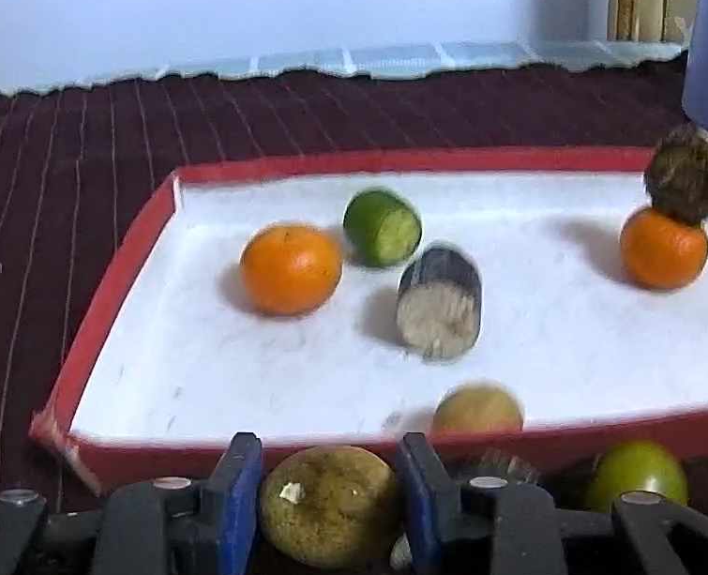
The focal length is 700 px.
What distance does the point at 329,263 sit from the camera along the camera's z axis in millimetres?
290

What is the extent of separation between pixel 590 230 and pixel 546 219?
0.078ft

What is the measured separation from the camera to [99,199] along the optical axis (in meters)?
0.403

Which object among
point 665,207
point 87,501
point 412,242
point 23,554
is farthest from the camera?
point 412,242

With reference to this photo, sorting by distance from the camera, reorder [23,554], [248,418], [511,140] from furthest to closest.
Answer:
1. [511,140]
2. [248,418]
3. [23,554]

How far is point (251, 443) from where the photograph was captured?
13.9cm

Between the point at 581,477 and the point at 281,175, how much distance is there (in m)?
0.215

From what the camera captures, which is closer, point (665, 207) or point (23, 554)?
point (23, 554)

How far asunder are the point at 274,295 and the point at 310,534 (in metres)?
0.168

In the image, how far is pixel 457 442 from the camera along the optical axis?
19.6 cm

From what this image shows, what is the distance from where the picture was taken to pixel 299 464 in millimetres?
133

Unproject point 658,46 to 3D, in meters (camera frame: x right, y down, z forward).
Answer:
(0.328, -0.257, 0.671)

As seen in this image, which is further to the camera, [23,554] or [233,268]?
[233,268]

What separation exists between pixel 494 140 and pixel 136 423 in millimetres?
308

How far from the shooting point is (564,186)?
0.356 m

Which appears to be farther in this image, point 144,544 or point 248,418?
point 248,418

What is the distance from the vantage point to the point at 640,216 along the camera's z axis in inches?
11.68

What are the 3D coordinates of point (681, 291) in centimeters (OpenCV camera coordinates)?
(15.0, 0.2, 29.8)

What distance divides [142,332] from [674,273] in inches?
9.10

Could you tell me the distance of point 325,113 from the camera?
0.495 meters

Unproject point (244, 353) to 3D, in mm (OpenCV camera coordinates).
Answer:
(-44, 26, 279)

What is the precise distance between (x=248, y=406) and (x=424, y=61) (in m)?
0.456

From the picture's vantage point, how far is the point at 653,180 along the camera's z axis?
0.288 m
